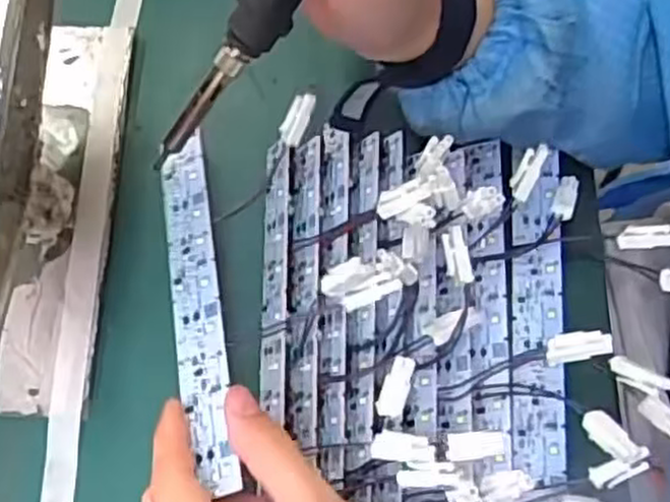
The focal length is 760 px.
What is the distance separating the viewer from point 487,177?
0.40 meters

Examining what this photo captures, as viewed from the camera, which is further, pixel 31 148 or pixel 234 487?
pixel 31 148

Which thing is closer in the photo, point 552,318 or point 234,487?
point 234,487

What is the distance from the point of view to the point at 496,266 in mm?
381

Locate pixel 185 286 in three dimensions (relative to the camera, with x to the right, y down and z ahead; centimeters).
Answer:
(-7.0, 1.7, 35.8)

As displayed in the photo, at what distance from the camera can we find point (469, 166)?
39.9cm

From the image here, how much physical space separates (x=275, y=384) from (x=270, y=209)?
0.297 ft

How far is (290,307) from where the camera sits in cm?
37.9

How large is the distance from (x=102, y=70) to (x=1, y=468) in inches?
10.16

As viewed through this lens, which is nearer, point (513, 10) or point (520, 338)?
point (513, 10)

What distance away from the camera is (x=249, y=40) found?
0.28 m

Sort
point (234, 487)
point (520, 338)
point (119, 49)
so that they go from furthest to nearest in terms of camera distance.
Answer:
1. point (119, 49)
2. point (520, 338)
3. point (234, 487)

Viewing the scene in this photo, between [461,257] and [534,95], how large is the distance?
0.256 feet

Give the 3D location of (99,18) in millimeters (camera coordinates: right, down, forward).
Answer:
(-150, -148, 478)

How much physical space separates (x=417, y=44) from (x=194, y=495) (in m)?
0.20

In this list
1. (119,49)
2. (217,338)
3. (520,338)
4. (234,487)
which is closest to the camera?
(234,487)

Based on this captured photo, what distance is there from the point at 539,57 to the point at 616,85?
57mm

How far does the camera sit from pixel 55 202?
1.274 feet

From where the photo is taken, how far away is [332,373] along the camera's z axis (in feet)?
1.19

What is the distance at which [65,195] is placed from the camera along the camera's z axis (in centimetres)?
39.6

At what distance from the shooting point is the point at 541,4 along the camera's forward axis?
0.31m

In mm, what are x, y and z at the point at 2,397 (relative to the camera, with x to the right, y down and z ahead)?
(-162, 71, 368)

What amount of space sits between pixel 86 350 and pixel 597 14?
0.933ft
